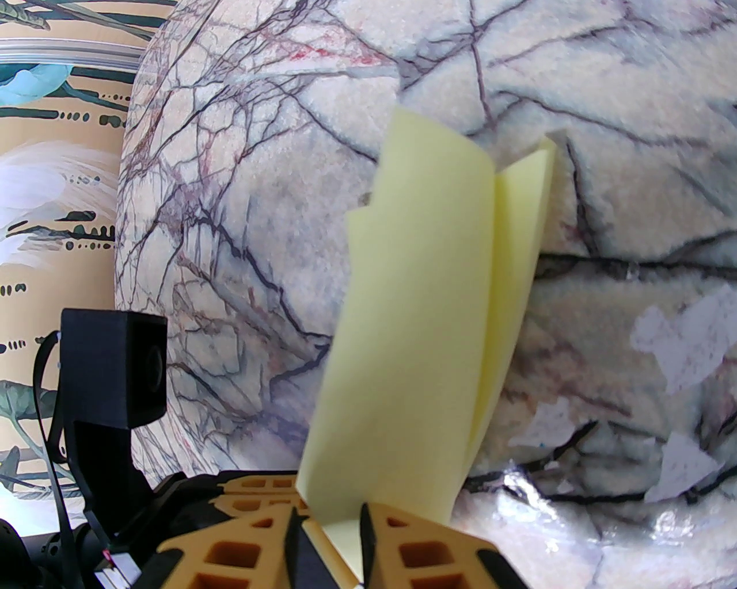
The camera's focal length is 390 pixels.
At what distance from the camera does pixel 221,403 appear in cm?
23.5
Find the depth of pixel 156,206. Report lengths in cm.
32.7
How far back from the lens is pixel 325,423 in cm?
9.3
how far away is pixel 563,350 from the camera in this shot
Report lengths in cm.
8.9
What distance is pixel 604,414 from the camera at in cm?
7.9
